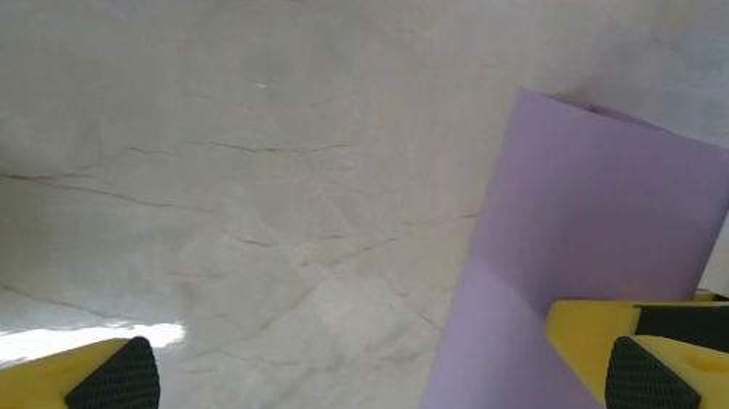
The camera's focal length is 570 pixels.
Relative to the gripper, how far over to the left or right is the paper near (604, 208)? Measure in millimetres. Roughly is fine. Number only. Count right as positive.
+87
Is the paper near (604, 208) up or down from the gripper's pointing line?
down
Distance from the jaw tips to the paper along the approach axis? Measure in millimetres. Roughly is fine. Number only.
116
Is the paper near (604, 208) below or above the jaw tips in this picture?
above
